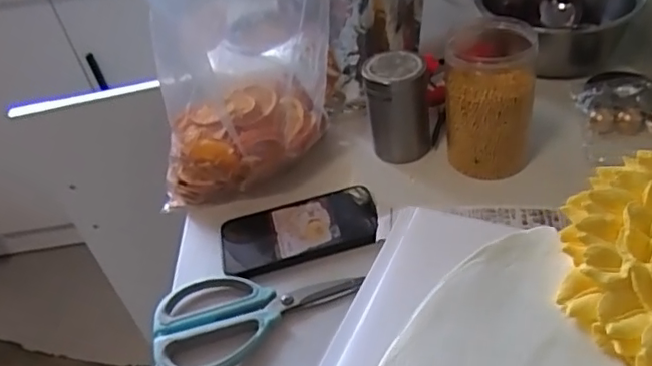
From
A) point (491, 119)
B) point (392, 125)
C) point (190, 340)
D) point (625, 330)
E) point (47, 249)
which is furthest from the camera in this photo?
point (47, 249)

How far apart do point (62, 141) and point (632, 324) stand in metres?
1.55

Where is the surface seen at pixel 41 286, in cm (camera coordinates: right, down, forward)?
(-83.6, 30.6, 180.4)

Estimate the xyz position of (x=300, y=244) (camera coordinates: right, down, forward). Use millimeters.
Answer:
(-22, 56, 533)

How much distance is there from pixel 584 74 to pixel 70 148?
127.9 centimetres

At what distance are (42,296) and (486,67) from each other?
1692 millimetres

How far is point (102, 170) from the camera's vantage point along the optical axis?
1.56 meters

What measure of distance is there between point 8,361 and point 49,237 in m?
0.35

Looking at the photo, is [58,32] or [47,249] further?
[47,249]

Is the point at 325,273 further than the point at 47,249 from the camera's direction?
No

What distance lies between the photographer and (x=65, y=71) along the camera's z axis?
1.38 m

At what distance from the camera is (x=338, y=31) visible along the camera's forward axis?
0.63 m

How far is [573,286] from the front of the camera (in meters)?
0.18

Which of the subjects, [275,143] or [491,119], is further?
[275,143]

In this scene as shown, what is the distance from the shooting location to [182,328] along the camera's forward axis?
1.575ft

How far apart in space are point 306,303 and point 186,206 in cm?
18.9

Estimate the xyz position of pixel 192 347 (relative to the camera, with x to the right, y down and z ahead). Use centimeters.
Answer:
(-10.4, 12.9, 46.7)

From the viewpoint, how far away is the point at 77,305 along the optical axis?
1804mm

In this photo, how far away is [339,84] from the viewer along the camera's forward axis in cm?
65.5

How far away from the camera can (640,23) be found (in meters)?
0.63

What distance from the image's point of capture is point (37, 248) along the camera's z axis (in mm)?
1773

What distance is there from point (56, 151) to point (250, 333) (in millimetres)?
1240

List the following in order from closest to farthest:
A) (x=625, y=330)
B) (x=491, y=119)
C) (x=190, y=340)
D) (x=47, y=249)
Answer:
(x=625, y=330) < (x=190, y=340) < (x=491, y=119) < (x=47, y=249)
